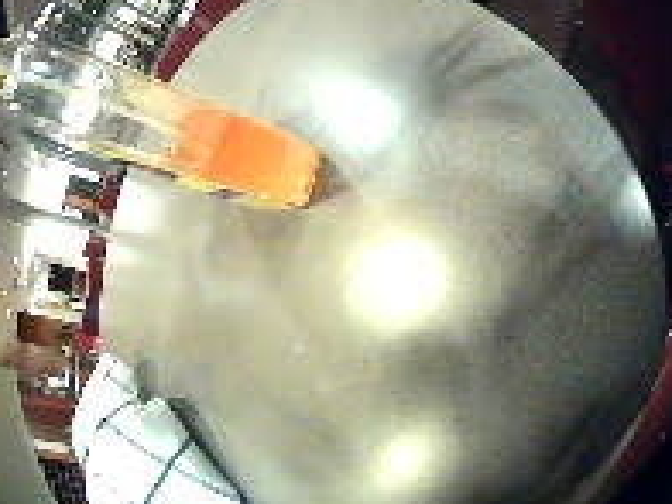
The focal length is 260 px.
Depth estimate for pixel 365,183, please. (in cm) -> 11.2 cm
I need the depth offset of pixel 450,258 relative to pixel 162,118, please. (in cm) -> 2.4 cm
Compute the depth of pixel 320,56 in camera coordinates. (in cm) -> 13.1 cm
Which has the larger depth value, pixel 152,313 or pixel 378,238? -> pixel 152,313
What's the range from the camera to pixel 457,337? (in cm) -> 8.7 cm
